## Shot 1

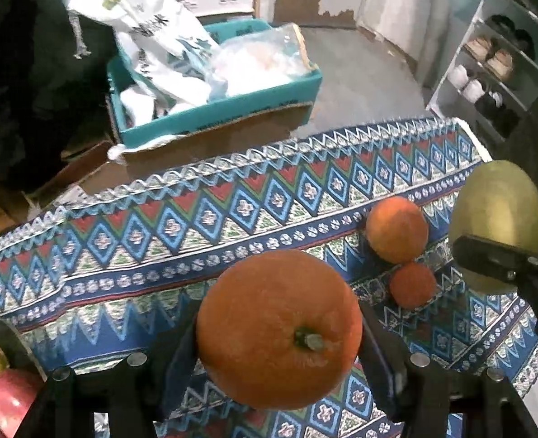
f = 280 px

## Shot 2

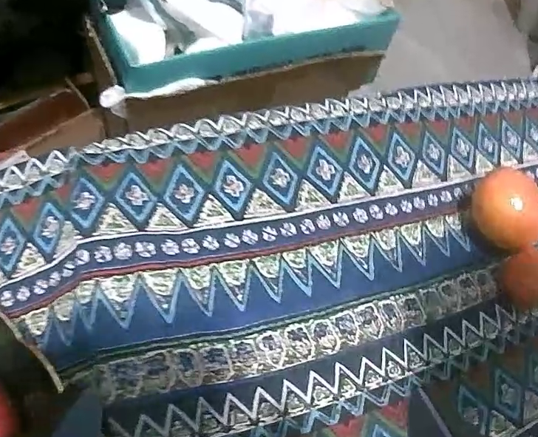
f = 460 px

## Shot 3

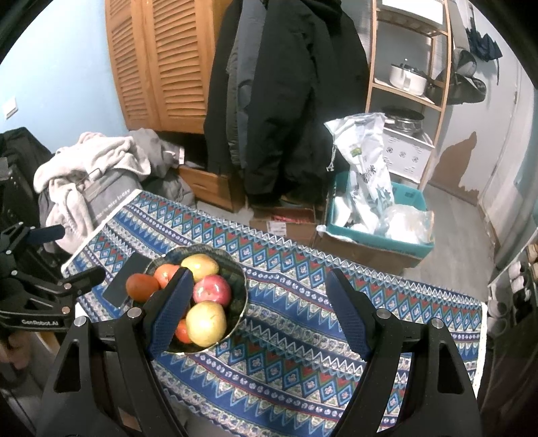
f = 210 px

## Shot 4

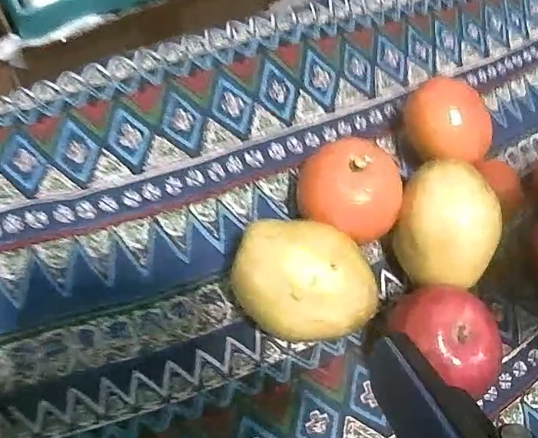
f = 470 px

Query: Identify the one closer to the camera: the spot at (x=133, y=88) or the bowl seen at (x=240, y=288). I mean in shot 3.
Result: The bowl seen at (x=240, y=288).
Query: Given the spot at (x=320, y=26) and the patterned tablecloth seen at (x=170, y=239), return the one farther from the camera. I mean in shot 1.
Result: The spot at (x=320, y=26).
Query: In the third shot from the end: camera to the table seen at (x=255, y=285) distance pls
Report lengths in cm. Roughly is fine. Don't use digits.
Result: Twenty-nine centimetres.
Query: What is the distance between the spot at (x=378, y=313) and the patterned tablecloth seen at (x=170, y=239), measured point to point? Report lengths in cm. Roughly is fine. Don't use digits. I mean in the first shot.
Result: Twenty-one centimetres.
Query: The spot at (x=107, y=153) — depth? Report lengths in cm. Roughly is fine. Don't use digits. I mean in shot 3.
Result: Fifty-three centimetres.
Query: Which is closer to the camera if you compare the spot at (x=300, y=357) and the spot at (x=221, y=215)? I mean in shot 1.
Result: The spot at (x=300, y=357).
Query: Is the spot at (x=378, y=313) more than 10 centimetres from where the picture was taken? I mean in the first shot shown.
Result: Yes.
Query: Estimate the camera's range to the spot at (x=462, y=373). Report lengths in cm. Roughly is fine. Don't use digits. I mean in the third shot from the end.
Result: Twenty-eight centimetres.
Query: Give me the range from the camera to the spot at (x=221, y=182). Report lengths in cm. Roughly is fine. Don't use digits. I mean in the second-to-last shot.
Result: Ninety-three centimetres.
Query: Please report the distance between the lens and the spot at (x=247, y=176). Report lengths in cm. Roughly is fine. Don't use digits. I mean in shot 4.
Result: Thirty centimetres.
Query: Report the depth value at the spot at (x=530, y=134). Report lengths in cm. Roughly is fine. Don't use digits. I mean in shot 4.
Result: Thirty-six centimetres.
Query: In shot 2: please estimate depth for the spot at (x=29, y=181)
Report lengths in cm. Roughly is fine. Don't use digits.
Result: Thirty centimetres.
